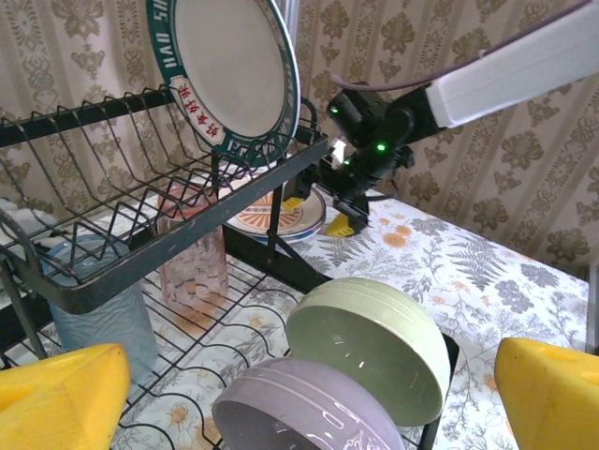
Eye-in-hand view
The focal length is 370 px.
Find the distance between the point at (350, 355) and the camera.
37.1 centimetres
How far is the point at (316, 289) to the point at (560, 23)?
31.6 centimetres
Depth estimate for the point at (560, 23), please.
31.6 centimetres
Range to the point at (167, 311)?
46.2 centimetres
